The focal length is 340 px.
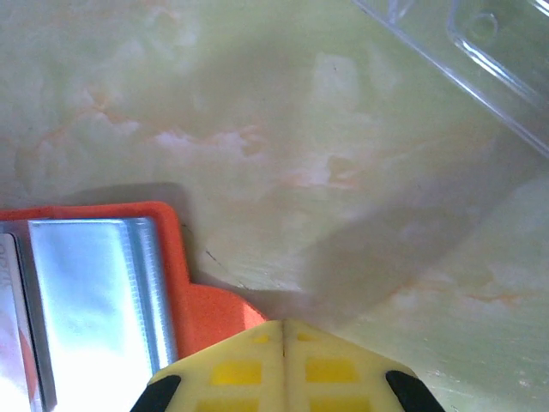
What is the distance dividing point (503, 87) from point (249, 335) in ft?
0.283

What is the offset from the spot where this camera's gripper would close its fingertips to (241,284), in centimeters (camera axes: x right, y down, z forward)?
(-1.4, -1.0, 2.2)

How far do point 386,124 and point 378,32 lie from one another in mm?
24

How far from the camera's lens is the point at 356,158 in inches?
3.75

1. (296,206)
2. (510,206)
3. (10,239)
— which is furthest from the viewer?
(10,239)

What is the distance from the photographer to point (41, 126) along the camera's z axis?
0.466 ft

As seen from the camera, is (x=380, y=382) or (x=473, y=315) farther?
(x=473, y=315)

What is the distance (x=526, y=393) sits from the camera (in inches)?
3.41

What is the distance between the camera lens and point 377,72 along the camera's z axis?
0.090 m

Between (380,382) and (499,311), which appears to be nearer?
(380,382)

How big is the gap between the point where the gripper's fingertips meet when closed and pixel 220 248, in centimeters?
3.8

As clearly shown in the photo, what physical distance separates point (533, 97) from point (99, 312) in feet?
0.513

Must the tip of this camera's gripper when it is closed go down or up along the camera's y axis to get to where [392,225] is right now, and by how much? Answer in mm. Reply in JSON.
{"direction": "up", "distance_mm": 31}

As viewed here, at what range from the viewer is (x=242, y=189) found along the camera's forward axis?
110mm

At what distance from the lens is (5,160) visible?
0.504ft

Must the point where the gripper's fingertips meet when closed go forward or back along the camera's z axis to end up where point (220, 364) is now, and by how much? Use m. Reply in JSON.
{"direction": "back", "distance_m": 0.023}

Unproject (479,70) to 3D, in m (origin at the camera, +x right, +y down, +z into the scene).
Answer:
(0.050, -0.033, 0.081)

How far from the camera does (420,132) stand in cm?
8.8

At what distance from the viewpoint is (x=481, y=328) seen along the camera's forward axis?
0.291ft

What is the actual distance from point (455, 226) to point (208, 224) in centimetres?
7.6

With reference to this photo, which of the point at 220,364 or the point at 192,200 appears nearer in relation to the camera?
the point at 220,364

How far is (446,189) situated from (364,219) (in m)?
0.023

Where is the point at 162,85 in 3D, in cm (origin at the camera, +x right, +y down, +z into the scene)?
(-4.0, -4.2, 11.6)

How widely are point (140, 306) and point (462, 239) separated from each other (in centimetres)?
10.9

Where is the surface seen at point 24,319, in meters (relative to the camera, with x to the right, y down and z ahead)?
(-0.115, 0.052, 0.151)

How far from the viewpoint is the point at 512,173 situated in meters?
0.082

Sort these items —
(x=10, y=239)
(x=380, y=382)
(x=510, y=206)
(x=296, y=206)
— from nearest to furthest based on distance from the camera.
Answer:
(x=380, y=382)
(x=510, y=206)
(x=296, y=206)
(x=10, y=239)
